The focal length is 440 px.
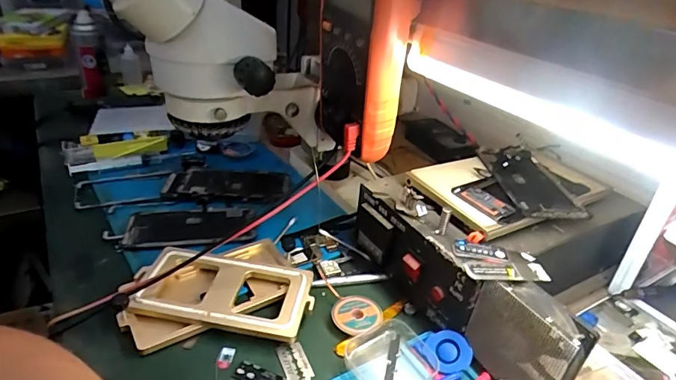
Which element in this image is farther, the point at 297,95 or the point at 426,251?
the point at 297,95

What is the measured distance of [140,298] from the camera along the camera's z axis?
0.384 meters

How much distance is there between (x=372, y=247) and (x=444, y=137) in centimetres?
29.0

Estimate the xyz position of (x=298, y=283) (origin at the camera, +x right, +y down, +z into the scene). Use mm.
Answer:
(-37, 89, 419)

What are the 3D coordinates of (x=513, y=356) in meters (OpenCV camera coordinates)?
(0.137, 0.130, 0.343)

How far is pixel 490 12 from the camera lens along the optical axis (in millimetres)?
344

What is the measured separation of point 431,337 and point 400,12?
265 millimetres

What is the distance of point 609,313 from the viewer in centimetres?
44.5

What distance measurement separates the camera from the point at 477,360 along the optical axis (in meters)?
0.368

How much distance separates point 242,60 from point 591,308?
421 millimetres

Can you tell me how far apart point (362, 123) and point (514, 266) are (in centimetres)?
16.9

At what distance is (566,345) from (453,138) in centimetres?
40.7

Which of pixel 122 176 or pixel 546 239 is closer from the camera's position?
pixel 546 239

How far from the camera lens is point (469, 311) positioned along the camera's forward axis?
1.195ft

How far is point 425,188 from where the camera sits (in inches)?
17.03

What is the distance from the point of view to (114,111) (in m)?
0.687

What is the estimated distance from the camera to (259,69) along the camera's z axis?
417 mm

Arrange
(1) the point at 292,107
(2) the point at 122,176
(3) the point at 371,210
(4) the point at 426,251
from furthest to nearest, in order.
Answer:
(2) the point at 122,176
(1) the point at 292,107
(3) the point at 371,210
(4) the point at 426,251

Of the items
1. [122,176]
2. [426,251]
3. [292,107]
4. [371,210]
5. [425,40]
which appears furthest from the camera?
[122,176]

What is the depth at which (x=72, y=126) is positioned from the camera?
675mm

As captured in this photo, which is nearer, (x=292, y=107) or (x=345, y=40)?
(x=345, y=40)

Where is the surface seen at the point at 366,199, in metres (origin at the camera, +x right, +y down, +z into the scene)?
(0.029, 0.010, 0.453)

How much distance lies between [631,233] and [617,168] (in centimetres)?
11.4
